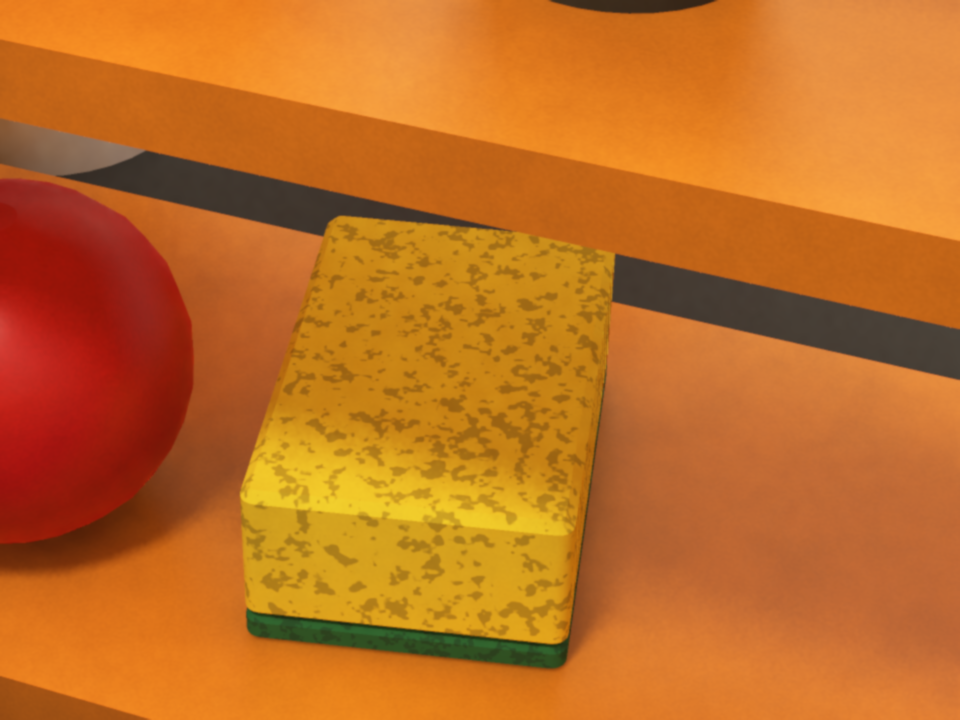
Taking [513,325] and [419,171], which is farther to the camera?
[513,325]

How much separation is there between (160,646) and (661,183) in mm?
181

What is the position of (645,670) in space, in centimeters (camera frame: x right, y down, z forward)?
(3.4, 6.3, 47.0)

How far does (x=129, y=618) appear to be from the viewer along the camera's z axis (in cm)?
47.8

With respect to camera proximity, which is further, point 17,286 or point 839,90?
point 17,286

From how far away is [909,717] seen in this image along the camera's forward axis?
0.461 meters

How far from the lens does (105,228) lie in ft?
1.554

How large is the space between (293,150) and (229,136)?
0.036ft

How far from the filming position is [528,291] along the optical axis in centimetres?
50.7

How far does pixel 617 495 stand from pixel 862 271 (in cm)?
18.2

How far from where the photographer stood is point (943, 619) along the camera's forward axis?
484mm

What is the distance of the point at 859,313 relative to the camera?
59.7 cm

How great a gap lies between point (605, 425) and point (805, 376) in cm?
5.3

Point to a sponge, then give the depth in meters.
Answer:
[431, 445], 0.464 meters

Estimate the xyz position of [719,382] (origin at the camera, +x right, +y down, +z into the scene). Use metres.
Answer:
(0.057, 0.005, 0.547)

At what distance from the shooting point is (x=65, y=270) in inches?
18.08

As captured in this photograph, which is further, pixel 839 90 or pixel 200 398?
pixel 200 398

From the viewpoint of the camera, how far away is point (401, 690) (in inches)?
18.25
